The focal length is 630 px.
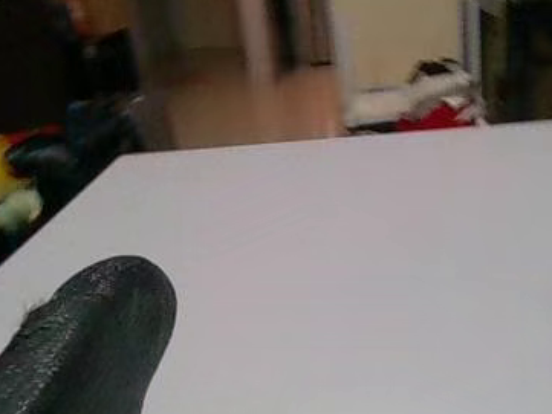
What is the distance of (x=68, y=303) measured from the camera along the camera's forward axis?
81 mm

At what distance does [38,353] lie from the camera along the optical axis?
70 millimetres

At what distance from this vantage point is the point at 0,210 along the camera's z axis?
1.10 m

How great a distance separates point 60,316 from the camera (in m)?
0.08

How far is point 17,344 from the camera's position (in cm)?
7.2
